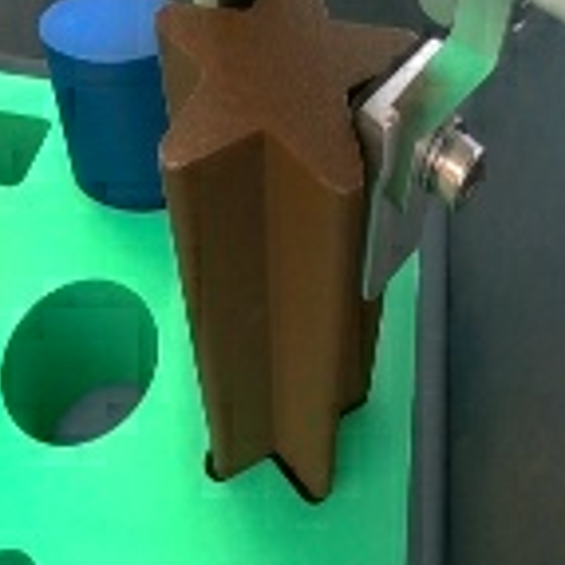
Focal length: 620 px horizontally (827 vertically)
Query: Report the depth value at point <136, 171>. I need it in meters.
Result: ~0.236 meters
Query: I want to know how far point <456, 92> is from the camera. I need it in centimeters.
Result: ~11.1 centimeters
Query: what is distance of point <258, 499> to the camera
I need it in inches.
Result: ~7.3 inches
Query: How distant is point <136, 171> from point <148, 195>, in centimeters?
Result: ~0.9 centimeters
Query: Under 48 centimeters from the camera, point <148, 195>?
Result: yes
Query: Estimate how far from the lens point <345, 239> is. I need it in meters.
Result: ~0.119 meters
